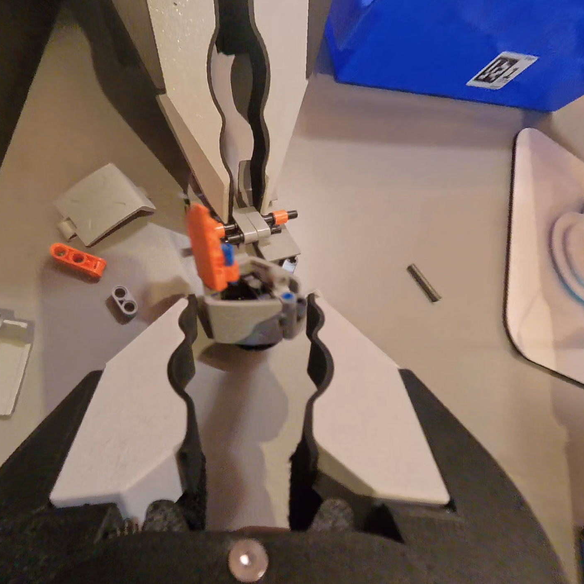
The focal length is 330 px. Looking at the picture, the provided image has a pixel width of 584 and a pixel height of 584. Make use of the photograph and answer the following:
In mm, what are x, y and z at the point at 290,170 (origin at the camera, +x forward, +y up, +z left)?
(227, 77, 4)

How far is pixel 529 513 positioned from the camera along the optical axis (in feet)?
0.201

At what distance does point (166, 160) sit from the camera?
7.44 inches

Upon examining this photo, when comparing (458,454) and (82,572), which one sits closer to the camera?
(82,572)

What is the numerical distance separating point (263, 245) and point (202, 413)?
98mm

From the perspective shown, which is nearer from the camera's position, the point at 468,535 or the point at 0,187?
the point at 468,535

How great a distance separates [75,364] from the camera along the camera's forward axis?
13.9 centimetres

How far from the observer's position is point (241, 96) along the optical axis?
19.4 centimetres

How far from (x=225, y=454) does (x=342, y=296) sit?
0.118m

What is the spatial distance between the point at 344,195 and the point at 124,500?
0.731 feet

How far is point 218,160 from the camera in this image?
0.521 ft

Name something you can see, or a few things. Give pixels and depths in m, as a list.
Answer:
- grey shell assembly (241, 315): 0.137 m
- blue bin (499, 6): 0.239 m

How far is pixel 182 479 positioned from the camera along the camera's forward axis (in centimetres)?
6.5

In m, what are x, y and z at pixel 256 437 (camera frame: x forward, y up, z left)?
(0.166, -0.077, 0.020)

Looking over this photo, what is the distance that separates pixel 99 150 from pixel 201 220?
88mm

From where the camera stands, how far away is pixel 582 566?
0.795 ft

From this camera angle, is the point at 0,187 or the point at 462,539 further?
the point at 0,187

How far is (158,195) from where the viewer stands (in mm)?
181
